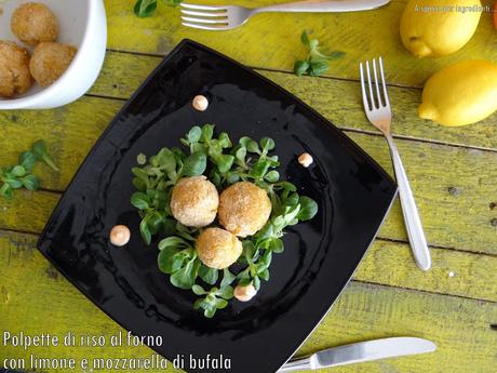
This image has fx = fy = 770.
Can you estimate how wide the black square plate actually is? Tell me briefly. The black square plate: about 0.292 m.
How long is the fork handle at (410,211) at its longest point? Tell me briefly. It's 0.130 m long.
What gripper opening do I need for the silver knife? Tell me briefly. About 0.018 m across.
